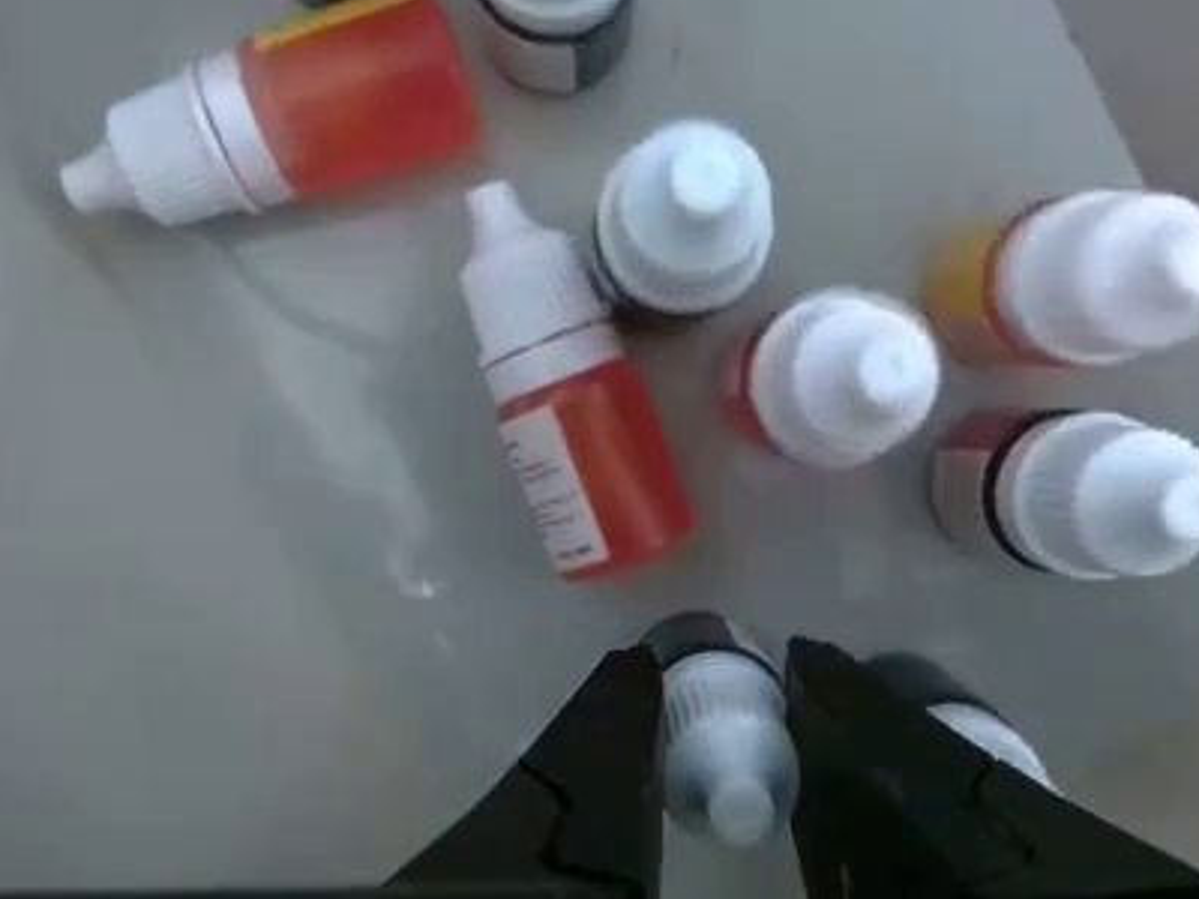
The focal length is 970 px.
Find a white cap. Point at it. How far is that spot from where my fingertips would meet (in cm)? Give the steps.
Where the fingertips would meet: at (712, 672), depth ≈ 11.0 cm
White cap: at (843, 376), depth ≈ 10.5 cm
Forward = object depth - fingertip depth = 10.5 - 11.0 = -0.5 cm
Right of the fingertips ≈ 1.4 cm
Down from the fingertips ≈ -3.3 cm
Distance = sqrt(forward^2 + right^2 + down^2) = sqrt((-0.5)^2 + 1.4^2 + (-3.3)^2) = 3.6 cm
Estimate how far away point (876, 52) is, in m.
0.134
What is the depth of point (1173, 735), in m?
0.150
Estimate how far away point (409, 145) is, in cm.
12.5
